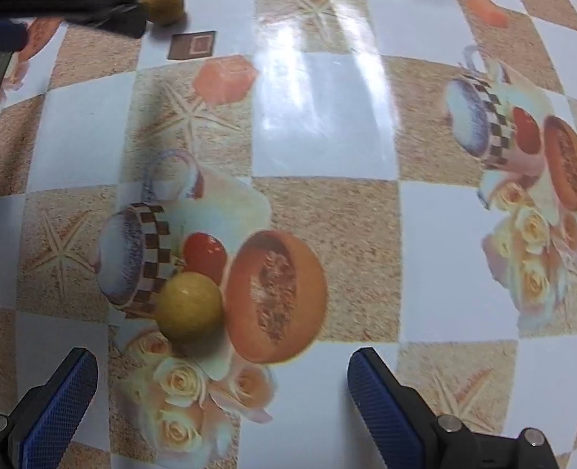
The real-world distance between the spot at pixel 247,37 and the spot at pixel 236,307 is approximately thirteen centimetres.
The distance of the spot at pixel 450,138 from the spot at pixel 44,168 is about twenty-one centimetres.
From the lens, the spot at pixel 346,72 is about fifteen centimetres away.
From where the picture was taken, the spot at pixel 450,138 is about fourteen centimetres away.
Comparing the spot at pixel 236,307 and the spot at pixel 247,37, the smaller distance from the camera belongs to the spot at pixel 236,307.
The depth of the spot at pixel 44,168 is fifteen centimetres.
